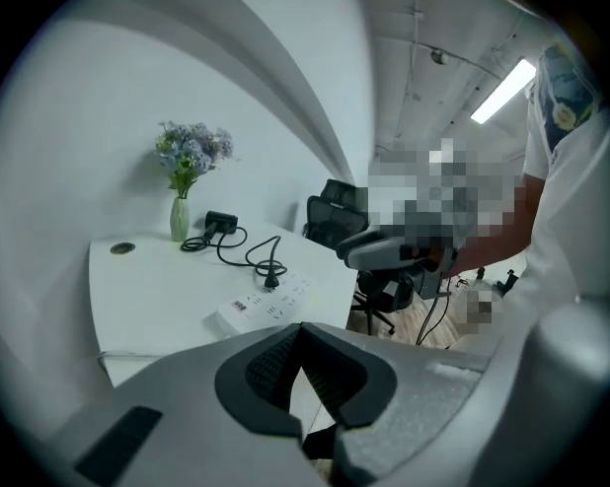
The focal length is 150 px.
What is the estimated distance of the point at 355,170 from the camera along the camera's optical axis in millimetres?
2250

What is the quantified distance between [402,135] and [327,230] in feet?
12.56

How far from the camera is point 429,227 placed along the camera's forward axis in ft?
0.50

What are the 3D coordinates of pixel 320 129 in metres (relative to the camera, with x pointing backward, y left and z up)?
(-0.992, -0.119, 0.886)

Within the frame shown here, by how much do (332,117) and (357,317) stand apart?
1833 mm

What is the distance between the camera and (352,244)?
0.678ft

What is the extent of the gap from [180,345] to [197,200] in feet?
1.70

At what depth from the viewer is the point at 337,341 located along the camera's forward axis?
0.07 m

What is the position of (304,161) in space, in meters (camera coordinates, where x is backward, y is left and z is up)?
(-1.088, 0.003, 0.650)

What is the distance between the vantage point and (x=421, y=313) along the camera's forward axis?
6.136 feet

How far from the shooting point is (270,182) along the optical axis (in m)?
0.84

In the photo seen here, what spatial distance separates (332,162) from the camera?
5.289 feet

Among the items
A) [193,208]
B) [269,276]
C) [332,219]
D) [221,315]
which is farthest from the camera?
[332,219]

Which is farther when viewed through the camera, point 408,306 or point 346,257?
point 408,306

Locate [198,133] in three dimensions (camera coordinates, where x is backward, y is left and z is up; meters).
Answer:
(-0.256, 0.245, 0.258)

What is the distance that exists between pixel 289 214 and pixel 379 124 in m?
3.60

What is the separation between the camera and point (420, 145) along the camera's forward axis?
2.90 m

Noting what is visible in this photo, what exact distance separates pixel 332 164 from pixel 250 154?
128.2cm

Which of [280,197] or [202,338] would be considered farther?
[280,197]

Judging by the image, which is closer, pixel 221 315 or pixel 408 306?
pixel 221 315

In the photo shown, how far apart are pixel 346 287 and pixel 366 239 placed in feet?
0.90

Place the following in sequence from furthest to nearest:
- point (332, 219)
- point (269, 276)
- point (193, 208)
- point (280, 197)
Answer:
point (332, 219) > point (280, 197) > point (193, 208) > point (269, 276)

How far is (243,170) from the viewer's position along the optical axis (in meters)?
0.63
